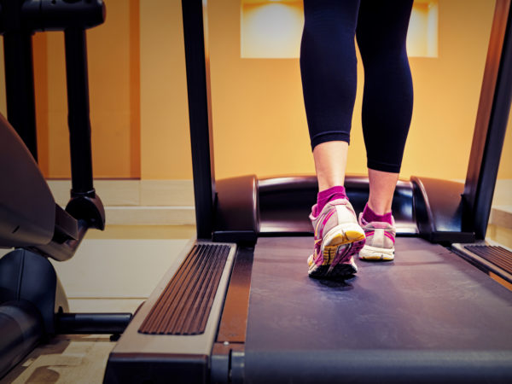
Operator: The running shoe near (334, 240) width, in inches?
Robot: 3.9 in
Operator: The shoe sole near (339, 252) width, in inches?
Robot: 3.4 in
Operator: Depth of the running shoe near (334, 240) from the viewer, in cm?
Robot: 104.4 cm
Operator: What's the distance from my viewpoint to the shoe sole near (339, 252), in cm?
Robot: 108.2 cm
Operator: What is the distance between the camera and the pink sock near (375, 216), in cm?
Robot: 135.1 cm
